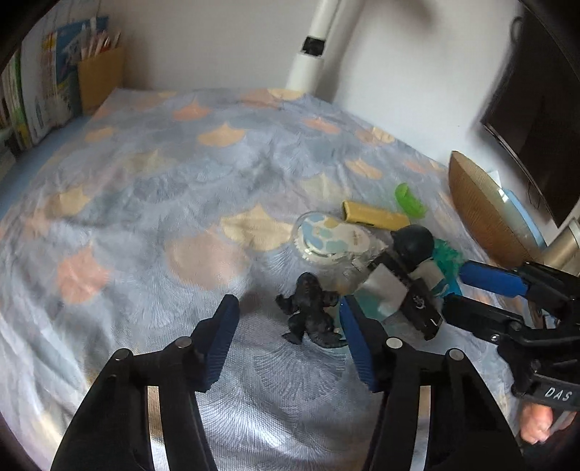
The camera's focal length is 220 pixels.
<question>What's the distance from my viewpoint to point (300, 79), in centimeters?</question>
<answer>25.7 cm</answer>
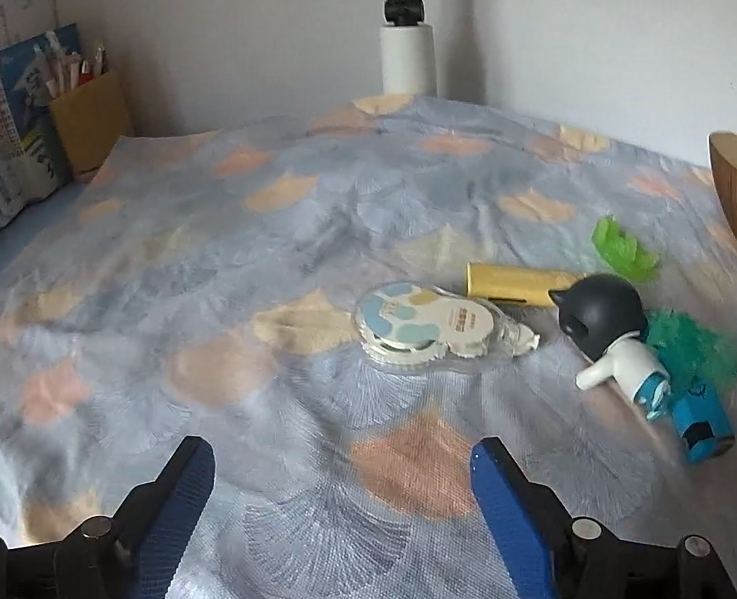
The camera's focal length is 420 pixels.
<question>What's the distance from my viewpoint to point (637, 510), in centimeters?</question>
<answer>11.5 cm</answer>
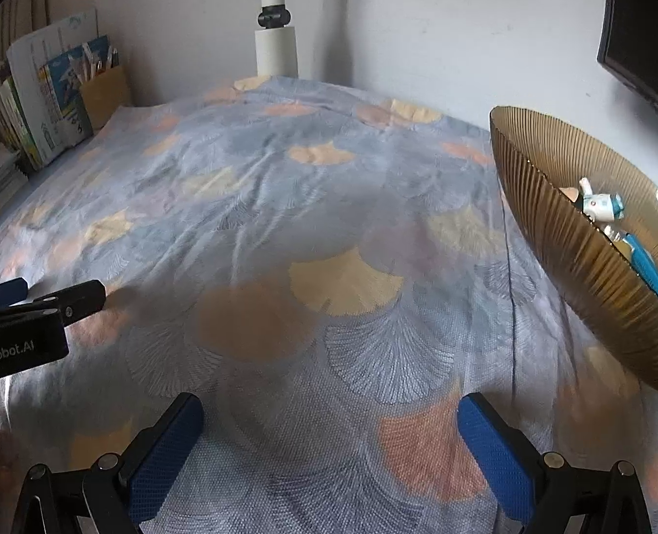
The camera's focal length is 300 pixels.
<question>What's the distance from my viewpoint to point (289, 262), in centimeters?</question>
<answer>15.6 cm</answer>
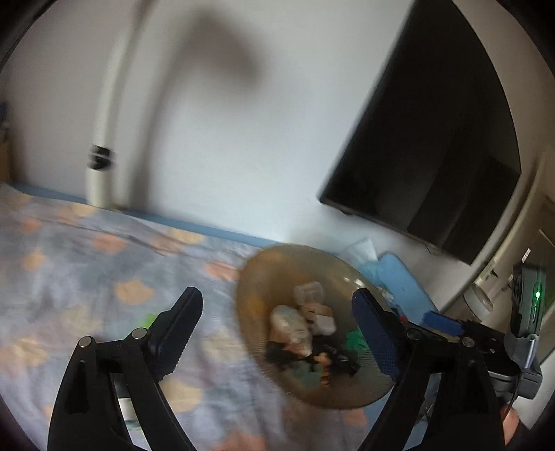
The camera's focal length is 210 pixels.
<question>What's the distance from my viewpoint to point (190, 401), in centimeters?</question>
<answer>15.5 cm</answer>
